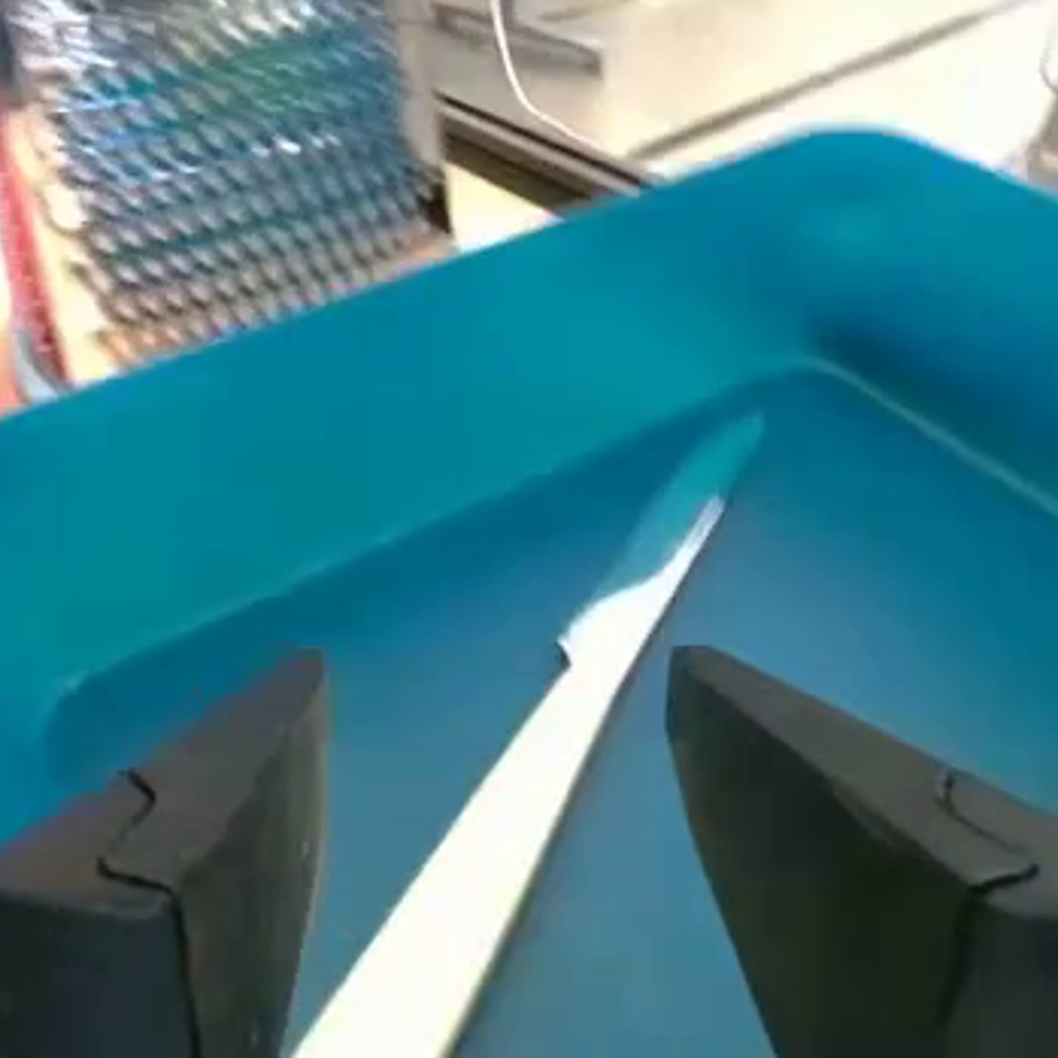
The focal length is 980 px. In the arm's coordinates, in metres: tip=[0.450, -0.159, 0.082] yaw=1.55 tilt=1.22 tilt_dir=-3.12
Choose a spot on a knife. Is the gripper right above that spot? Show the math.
Knife: pixel (595, 710)
Where the gripper would land: (524, 1000)
Gap right in the picture: about 0.019 m
Gap up in the picture: about 0.054 m
Picture right, in the arm's axes = (cos(yaw), sin(yaw)) = (cos(1.55), sin(1.55)) = (0.021, 1.000)
Picture up, in the arm's axes = (-sin(yaw), cos(yaw)) = (-1.000, 0.021)
Move = gap right * picture right + gap up * picture up = 0.019 * (0.021, 1.000) + 0.054 * (-1.000, 0.021) = (-0.054, 0.020) m
Goal = tip + move = (0.450, -0.159) + (-0.054, 0.020) = (0.396, -0.139) m
Distance to move = sqrt((-0.054)^2 + 0.020^2) = 0.058 m
Lined up (within 0.02 m)? 0.058 >= 0.02, so no
